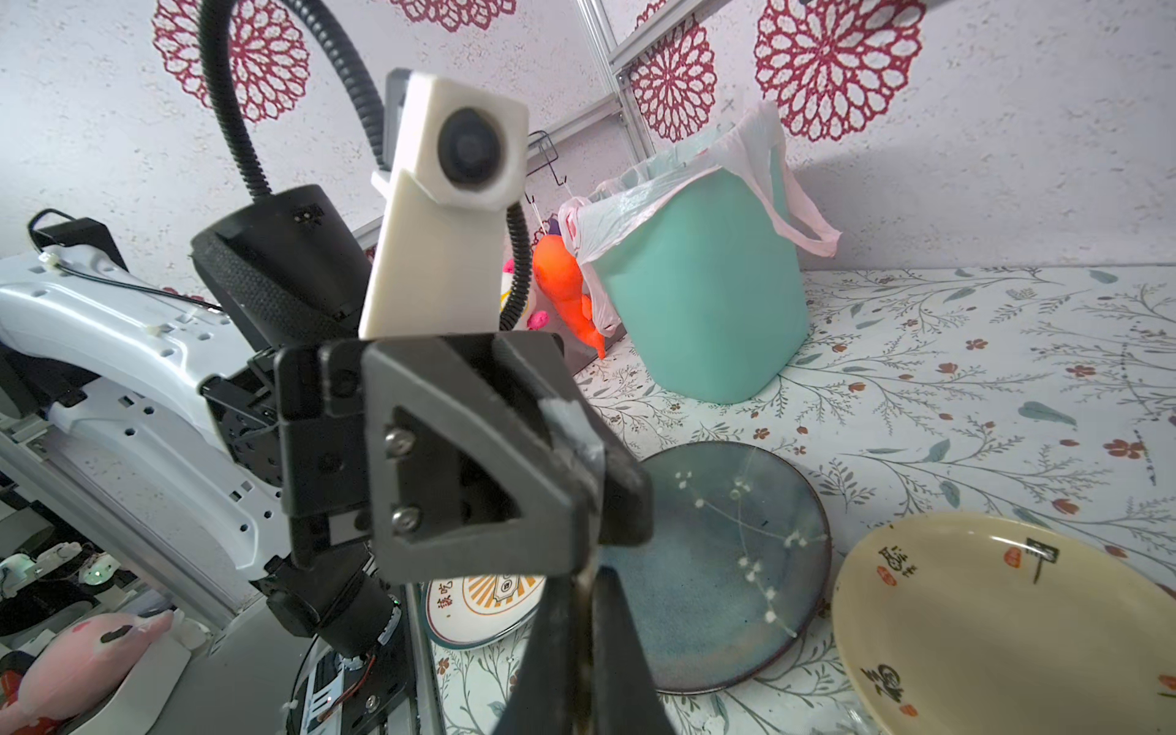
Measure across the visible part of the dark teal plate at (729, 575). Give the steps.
Actual size ≈ 20.3 cm
Opposite edges: (672, 447), (768, 664)
Apparent size = √((768 − 672)² + (664 − 447)²) = 237 px
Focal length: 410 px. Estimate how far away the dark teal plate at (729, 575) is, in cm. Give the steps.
Distance from the camera = focal length × actual size ÷ apparent size = 410 × 20.3 ÷ 237 = 35.1 cm
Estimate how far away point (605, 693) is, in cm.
6.2
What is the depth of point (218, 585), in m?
0.637
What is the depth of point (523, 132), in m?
0.125
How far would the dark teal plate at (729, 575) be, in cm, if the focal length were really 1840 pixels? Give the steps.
Distance from the camera = focal length × actual size ÷ apparent size = 1840 × 20.3 ÷ 237 = 157.6 cm
